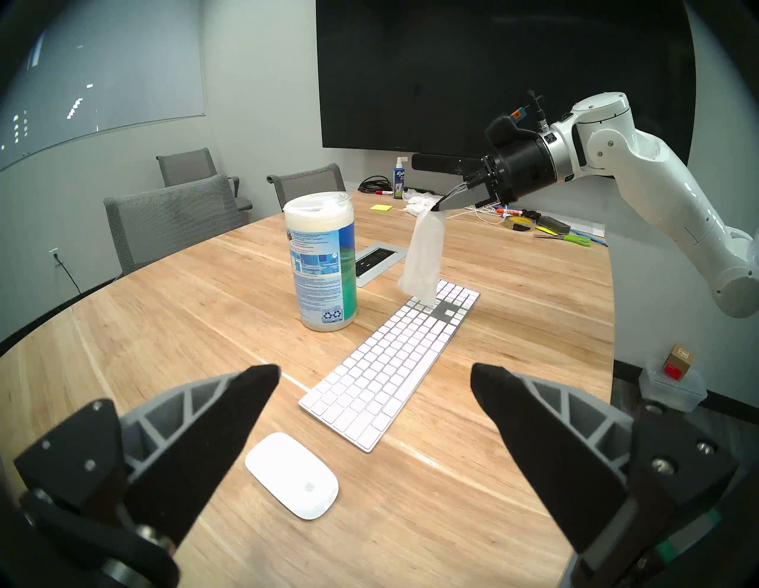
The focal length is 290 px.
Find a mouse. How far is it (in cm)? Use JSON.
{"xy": [293, 477], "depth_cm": 27.6}
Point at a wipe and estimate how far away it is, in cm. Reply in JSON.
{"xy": [423, 255], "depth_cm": 46.2}
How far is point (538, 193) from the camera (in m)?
1.209
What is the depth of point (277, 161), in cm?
196.3
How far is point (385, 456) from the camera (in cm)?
31.6
